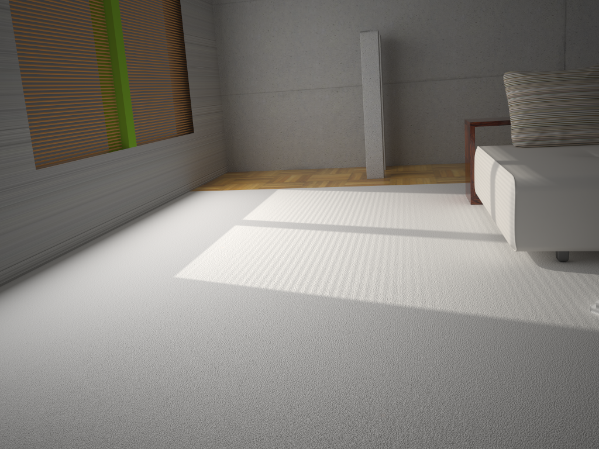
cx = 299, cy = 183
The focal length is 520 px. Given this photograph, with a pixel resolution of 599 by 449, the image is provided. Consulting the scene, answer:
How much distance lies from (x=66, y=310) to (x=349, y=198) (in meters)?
2.95

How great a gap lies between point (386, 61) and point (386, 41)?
243mm

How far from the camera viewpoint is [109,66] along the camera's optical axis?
185 inches

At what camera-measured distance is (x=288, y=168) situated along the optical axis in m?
7.25

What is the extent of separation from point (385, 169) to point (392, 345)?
4.60 meters

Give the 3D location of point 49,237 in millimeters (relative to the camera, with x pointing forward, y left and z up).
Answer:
(3701, 1790, -390)

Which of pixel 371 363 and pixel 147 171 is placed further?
pixel 147 171

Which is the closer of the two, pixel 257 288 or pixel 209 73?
pixel 257 288

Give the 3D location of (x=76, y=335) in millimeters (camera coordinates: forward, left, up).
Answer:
(2475, 1068, -731)

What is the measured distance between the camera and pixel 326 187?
576 centimetres

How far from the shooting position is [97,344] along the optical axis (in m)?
2.37

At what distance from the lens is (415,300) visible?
2.60 meters

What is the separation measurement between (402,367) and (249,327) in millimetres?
769

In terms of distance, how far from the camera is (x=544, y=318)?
2.31 meters

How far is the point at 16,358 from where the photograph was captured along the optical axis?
7.53ft

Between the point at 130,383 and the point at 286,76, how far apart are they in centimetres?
549

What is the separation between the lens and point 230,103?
725cm

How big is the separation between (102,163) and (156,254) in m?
1.14

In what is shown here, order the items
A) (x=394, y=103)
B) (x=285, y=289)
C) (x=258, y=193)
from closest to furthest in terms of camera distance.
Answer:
(x=285, y=289) → (x=258, y=193) → (x=394, y=103)

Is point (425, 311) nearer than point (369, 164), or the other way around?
point (425, 311)

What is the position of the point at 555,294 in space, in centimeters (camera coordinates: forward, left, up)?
(256, -127, -55)

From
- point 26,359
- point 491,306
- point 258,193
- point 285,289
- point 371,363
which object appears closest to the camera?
point 371,363

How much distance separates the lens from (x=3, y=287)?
10.6 feet
